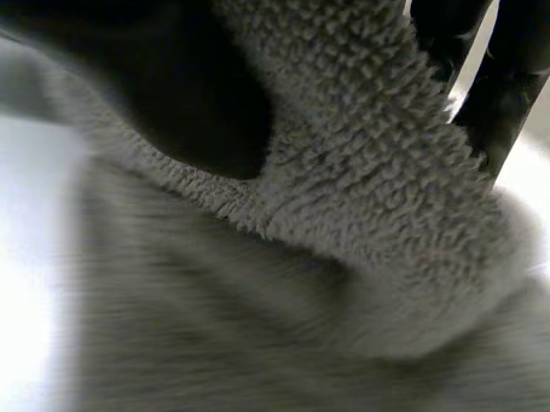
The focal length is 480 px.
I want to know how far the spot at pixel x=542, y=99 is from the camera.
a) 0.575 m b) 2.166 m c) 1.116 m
a

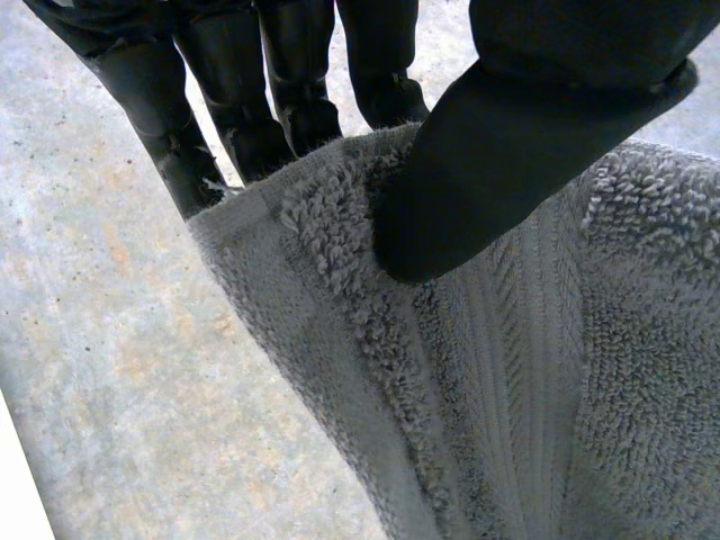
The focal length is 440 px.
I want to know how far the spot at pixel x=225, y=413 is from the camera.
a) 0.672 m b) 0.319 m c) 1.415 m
a

